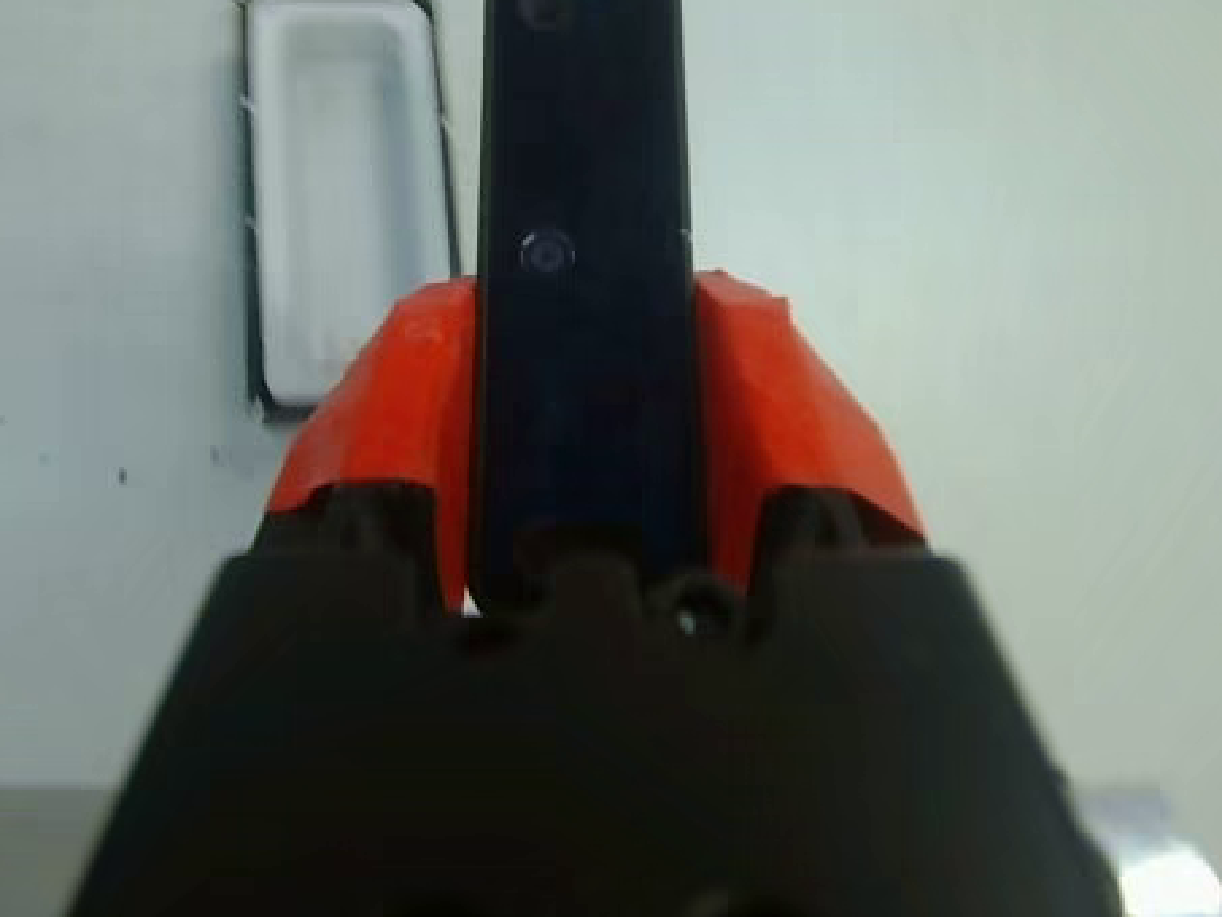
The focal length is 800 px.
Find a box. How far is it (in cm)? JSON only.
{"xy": [343, 195], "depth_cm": 20.8}
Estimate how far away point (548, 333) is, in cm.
10.6
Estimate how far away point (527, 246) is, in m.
0.11
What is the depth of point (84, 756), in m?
0.18
